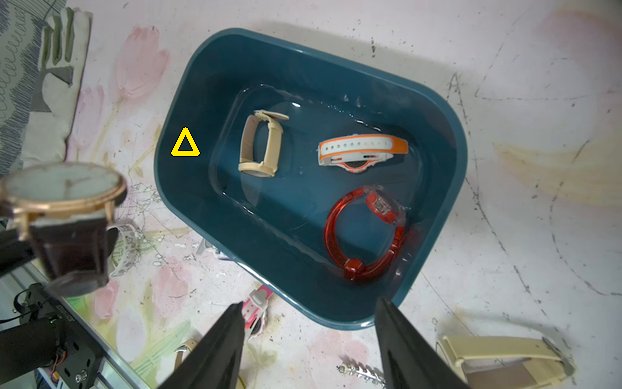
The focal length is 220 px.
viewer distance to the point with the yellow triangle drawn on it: 23 cm.
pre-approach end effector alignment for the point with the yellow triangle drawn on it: Left by 13 cm, up by 3 cm.
